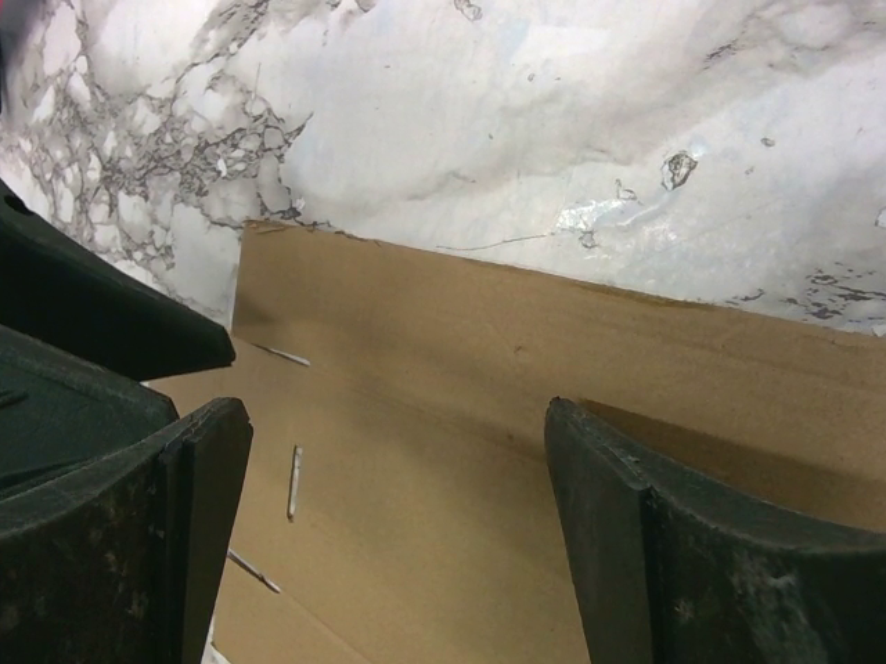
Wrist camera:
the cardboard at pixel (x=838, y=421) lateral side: Right
